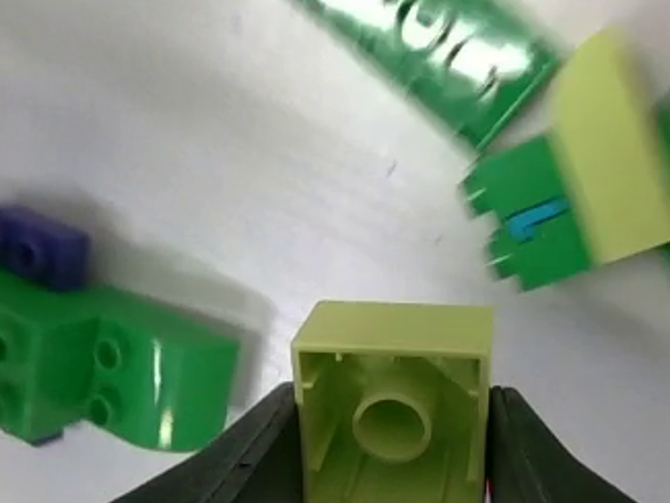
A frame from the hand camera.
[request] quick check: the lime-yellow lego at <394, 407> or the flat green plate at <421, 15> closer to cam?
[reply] lime-yellow lego
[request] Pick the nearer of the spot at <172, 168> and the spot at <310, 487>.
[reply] spot at <310, 487>
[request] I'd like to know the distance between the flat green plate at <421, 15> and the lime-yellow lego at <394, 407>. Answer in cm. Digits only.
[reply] 10.3
